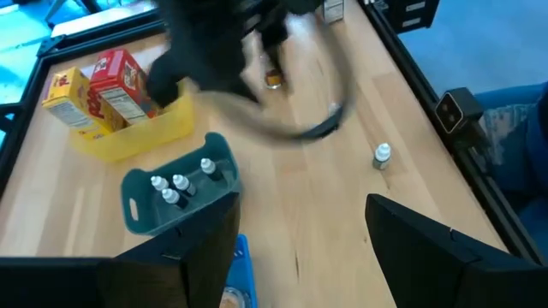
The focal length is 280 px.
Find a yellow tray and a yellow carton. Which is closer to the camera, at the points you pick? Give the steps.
Yellow tray: pixel (134, 140), depth ≈ 43.6 cm
Yellow carton: pixel (73, 102), depth ≈ 38.8 cm
Comparison: 38.8 < 43.6
Closer to the camera: yellow carton
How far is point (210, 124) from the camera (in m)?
0.474
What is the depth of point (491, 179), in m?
0.344
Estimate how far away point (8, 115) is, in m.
0.559
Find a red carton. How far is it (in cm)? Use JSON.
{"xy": [118, 76], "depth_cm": 38.8}
